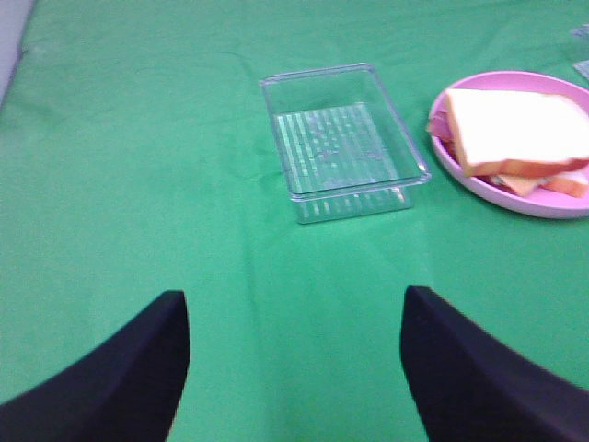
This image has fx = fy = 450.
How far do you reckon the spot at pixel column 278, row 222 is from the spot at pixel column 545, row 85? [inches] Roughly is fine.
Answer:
about 14 in
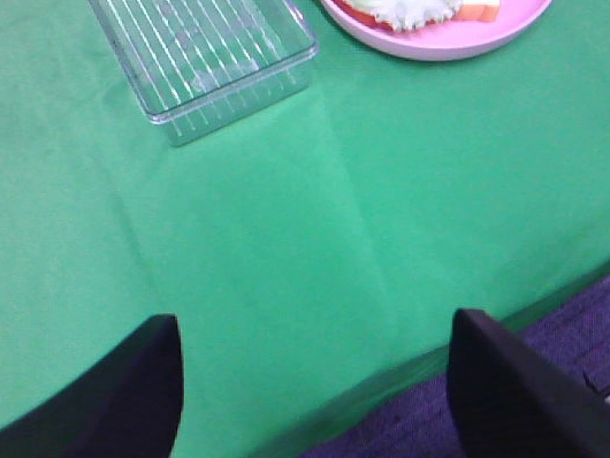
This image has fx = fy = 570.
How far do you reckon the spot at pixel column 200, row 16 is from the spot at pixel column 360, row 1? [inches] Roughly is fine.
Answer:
about 5 in
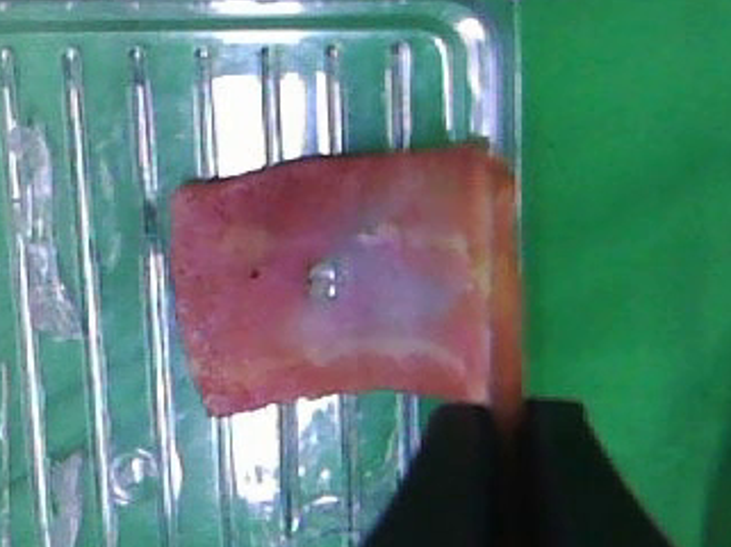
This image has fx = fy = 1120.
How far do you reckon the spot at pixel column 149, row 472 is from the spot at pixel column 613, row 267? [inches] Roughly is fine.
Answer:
about 4 in
